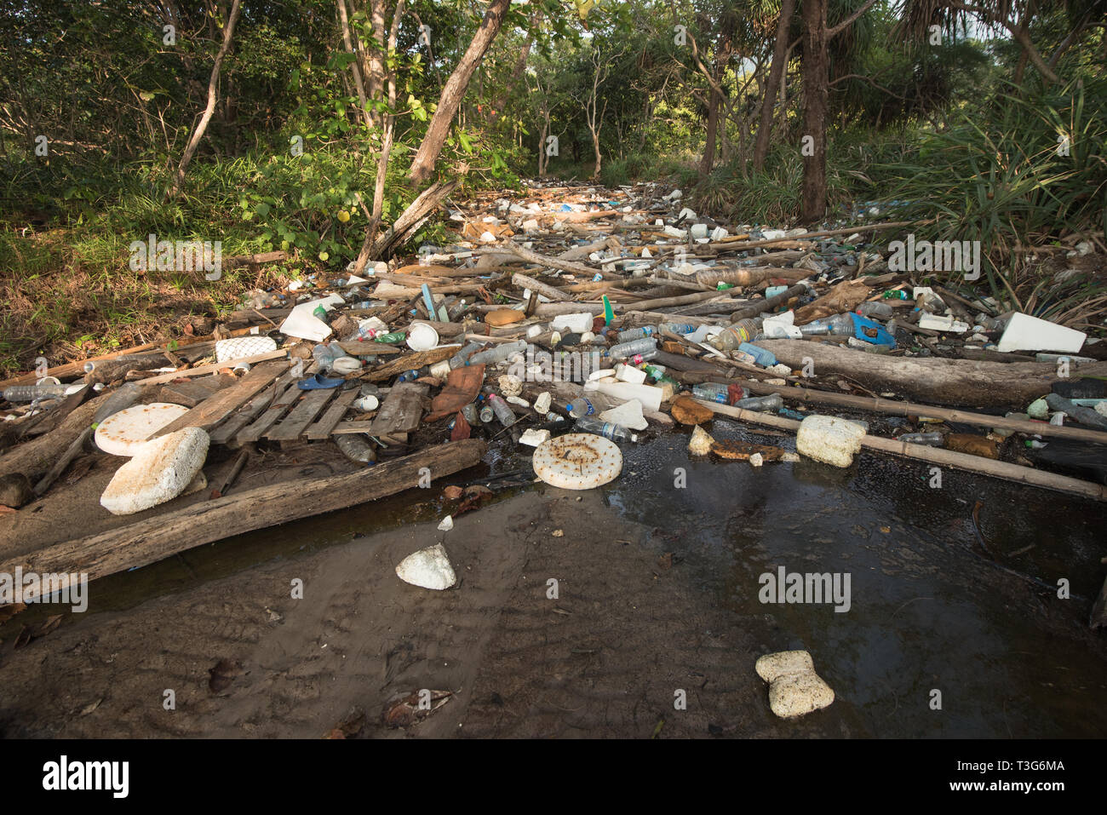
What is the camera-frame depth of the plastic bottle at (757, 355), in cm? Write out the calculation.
Opposite edges: (738, 347), (777, 363)
Actual size across the line of sight ~ 34.2 cm
Size in pixels = sqrt((777 - 738)**2 + (363 - 347)**2) = 42 px
Focal length ~ 510 px
Distance = focal length * actual size / size in pixels = 510 * 34.2 / 42 = 415.3 cm
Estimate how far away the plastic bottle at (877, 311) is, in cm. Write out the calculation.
Opposite edges: (856, 307), (893, 312)
Actual size across the line of sight ~ 33.9 cm
Size in pixels = sqrt((893 - 856)**2 + (312 - 307)**2) = 37 px
Distance = focal length * actual size / size in pixels = 510 * 33.9 / 37 = 467.3 cm
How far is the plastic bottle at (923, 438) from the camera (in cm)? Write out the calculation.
Opposite edges: (897, 439), (944, 439)
Actual size across the line of sight ~ 28.4 cm
Size in pixels = 944 - 897 = 47 px
Distance = focal length * actual size / size in pixels = 510 * 28.4 / 47 = 308.2 cm
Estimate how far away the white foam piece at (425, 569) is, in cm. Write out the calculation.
Opposite edges: (398, 576), (447, 555)
Actual size across the line of sight ~ 24.3 cm
Size in pixels = sqrt((447 - 398)**2 + (576 - 555)**2) = 53 px
Distance = focal length * actual size / size in pixels = 510 * 24.3 / 53 = 233.8 cm
